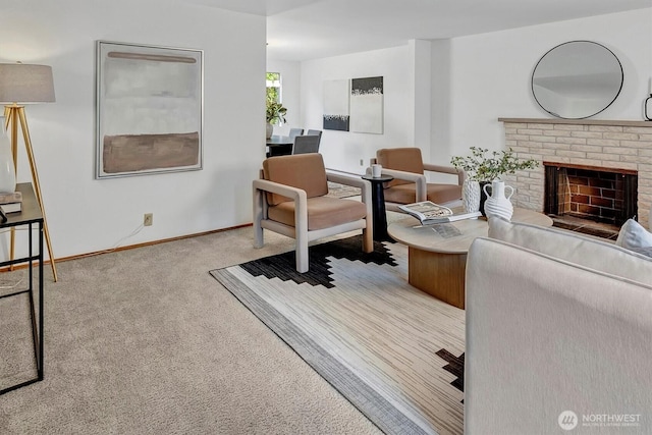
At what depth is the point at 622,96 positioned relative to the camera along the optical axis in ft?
14.7

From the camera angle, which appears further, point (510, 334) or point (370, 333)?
point (370, 333)

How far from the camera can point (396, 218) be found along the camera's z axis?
4.86m

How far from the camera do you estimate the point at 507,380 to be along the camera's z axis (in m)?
1.25

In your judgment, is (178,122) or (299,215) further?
(178,122)

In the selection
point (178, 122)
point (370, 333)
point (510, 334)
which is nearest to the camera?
point (510, 334)

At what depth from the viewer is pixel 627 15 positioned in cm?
436

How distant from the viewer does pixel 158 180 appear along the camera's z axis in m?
3.98

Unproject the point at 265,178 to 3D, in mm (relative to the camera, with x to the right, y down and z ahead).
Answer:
(-495, -316, 3697)

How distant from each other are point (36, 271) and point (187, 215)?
1280 mm

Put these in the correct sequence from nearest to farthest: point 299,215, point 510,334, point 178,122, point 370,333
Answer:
point 510,334 < point 370,333 < point 299,215 < point 178,122

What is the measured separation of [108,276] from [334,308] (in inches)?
66.7

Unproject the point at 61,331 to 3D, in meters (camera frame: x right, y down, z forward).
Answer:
(-1.40, 0.60, 2.39)

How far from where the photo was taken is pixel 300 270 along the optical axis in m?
3.26

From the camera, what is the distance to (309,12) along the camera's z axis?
4605mm

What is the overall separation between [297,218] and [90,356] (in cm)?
154

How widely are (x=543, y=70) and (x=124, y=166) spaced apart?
14.6 feet

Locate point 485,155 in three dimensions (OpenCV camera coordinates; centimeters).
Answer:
(203, -79, 575)

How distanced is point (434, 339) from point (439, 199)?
212cm

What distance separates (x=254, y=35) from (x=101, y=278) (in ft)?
8.70

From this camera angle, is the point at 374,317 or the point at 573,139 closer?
the point at 374,317

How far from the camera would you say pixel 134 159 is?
3.79 m

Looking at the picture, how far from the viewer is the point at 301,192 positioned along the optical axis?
3.21m
